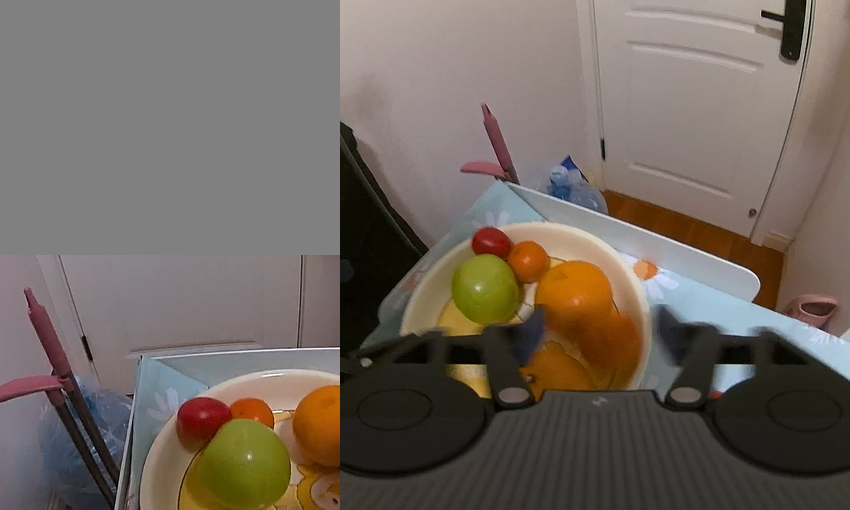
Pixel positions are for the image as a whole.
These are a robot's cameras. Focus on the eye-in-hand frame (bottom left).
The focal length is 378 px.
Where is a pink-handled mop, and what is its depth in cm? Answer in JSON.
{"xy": [51, 343], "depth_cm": 40.7}
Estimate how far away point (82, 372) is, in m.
1.406
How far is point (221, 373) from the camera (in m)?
0.313
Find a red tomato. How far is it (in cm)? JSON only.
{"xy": [201, 416], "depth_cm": 24.5}
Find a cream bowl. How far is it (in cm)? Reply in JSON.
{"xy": [158, 493], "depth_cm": 23.3}
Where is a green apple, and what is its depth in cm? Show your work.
Position in the image: (242, 465)
Opposite edges: (218, 506), (273, 432)
Apparent size = √((273 - 218)² + (506 - 432)²) = 92 px
Real size ≈ 5.5 cm
Distance = focal length × real size / apparent size = 378 × 5.5 / 92 = 22.6 cm
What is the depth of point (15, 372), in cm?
96.6
